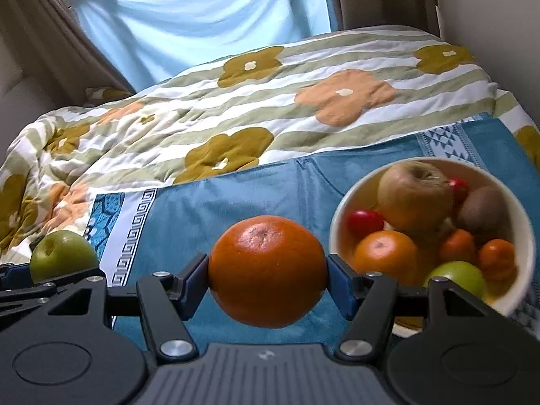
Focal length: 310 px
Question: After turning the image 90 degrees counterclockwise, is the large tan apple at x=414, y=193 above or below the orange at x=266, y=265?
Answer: above

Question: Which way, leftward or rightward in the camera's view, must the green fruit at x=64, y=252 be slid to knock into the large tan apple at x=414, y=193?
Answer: rightward

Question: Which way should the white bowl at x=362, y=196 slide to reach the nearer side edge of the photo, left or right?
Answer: right

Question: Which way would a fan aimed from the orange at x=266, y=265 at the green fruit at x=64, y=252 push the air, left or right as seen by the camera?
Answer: left

